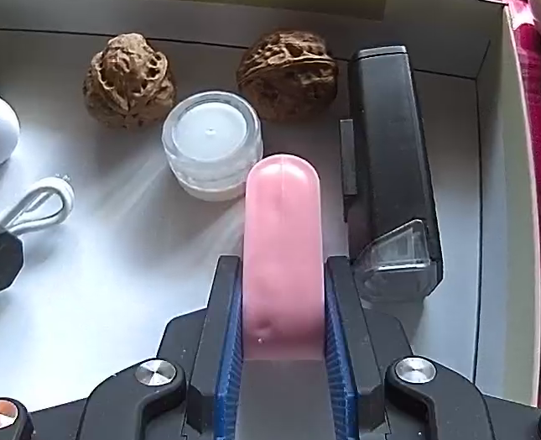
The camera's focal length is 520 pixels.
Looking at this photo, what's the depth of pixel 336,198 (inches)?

5.7 in

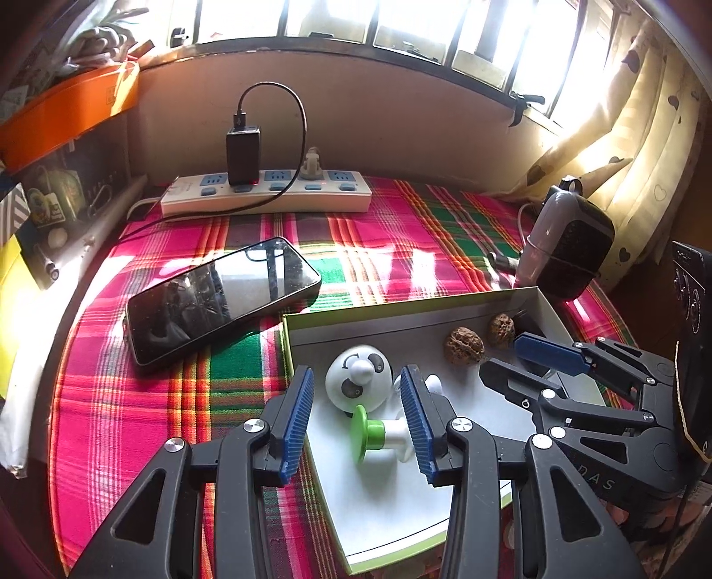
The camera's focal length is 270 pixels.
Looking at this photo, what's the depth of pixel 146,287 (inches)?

7.5 in

